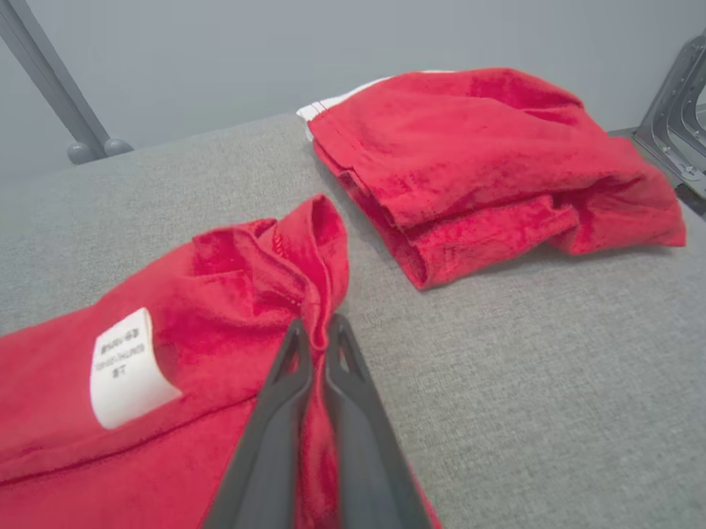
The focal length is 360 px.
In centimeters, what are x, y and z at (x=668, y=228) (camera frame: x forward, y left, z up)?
(18.2, -14.5, 1.7)

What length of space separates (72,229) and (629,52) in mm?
799

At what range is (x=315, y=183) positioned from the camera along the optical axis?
0.769 ft

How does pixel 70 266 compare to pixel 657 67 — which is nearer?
pixel 70 266

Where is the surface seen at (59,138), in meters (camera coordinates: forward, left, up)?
(0.528, 0.457, 0.199)

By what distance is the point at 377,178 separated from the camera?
170 mm

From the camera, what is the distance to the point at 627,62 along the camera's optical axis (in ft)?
2.090

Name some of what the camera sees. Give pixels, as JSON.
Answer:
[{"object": "small white label", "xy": [125, 368]}]

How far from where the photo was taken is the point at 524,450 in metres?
0.134

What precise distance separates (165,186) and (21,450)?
185 mm

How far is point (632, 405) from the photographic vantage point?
145mm

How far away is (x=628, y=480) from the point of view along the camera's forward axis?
128 millimetres

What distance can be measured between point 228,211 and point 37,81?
49.5cm

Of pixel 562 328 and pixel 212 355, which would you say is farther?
pixel 562 328

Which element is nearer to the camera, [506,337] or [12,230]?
[506,337]

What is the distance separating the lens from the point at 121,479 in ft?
0.361

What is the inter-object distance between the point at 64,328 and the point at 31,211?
0.547 feet

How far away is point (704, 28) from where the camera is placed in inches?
24.20
